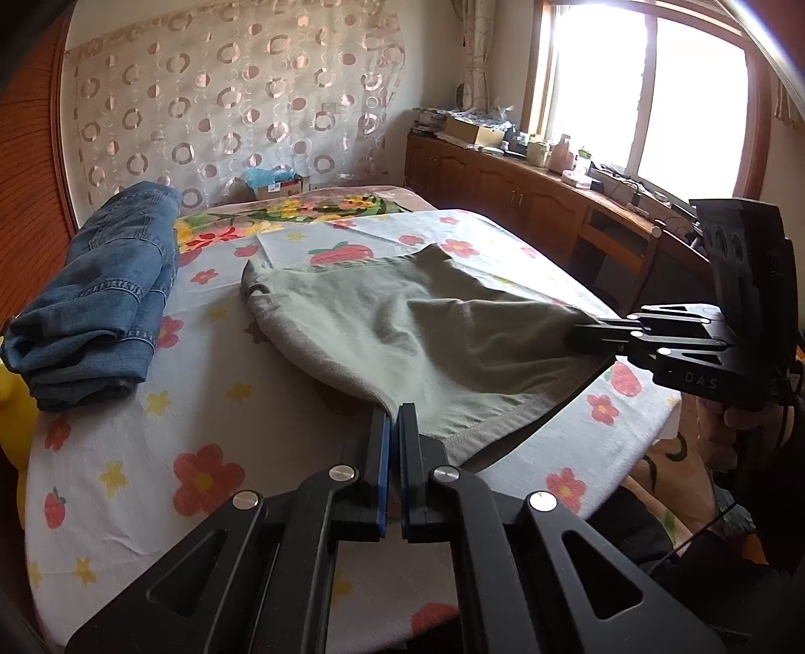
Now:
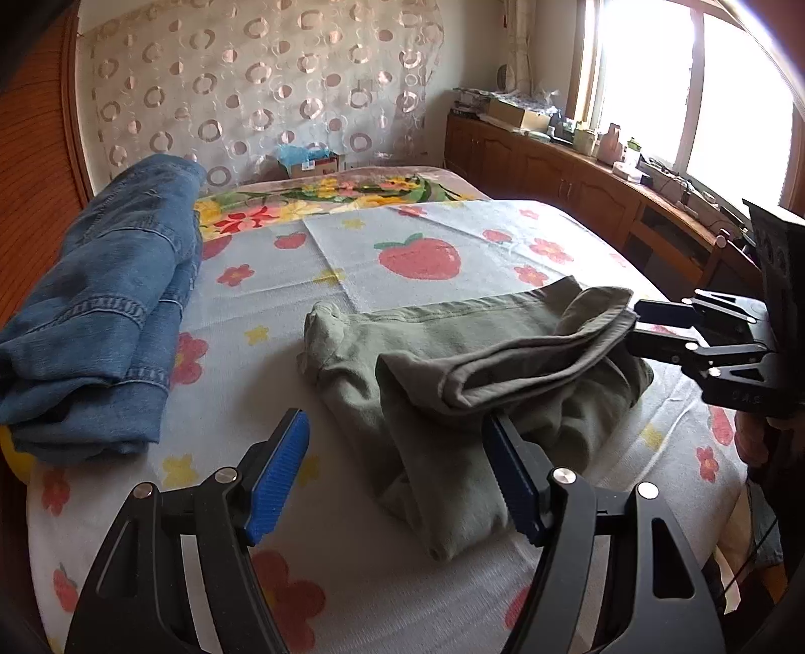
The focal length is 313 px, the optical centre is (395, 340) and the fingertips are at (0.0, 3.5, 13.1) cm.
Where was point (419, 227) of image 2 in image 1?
[347, 236]
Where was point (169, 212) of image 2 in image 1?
[157, 227]
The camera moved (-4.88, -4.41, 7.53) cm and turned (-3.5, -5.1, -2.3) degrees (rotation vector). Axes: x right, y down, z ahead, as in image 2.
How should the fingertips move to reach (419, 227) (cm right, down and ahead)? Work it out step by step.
Same point in image 1: (347, 236)
Lens distortion: too large to triangulate
Depth: about 32.2 cm
Right of the camera: about 2.7 cm
Down from the camera: about -12.3 cm
From the fingertips = (right, down, depth) - fingertips = (2.7, -12.3, 32.2) - (0.0, 3.5, 13.1) = (2.7, -15.8, 19.1) cm
Between the fingers? no
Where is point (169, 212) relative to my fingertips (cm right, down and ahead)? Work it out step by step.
Same point in image 1: (157, 227)
Lens distortion: too large to triangulate
Depth: about 17.3 cm
Right of the camera: about -16.8 cm
Down from the camera: about -9.6 cm
From the fingertips = (right, down, depth) - fingertips = (-16.8, -9.6, 17.3) - (0.0, 3.5, 13.1) = (-16.8, -13.1, 4.2) cm
Between the fingers? no
